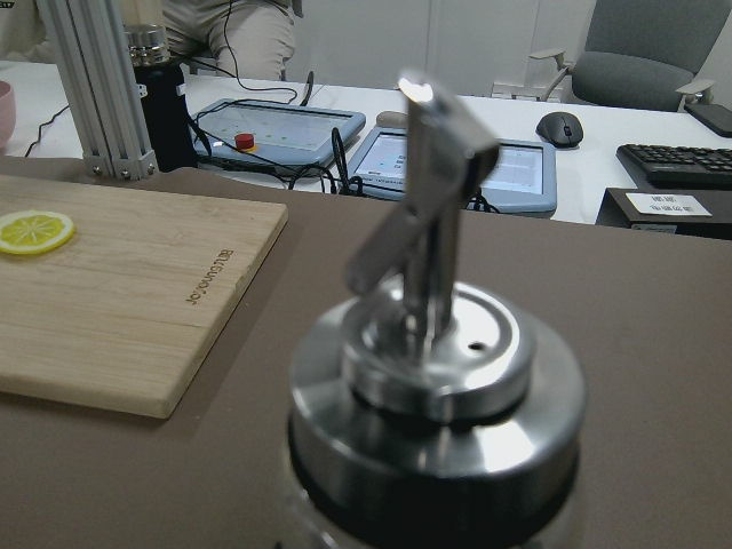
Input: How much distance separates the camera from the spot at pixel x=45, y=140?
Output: About 0.920 metres
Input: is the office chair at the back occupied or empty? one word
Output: empty
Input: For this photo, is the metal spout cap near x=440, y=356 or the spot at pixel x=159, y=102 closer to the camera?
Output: The metal spout cap near x=440, y=356
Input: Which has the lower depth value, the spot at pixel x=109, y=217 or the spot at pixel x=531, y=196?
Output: The spot at pixel x=109, y=217
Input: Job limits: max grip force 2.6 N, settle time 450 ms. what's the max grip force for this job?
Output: 2.6 N
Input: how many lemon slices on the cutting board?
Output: just one
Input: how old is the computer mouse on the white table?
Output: can't tell from the photo
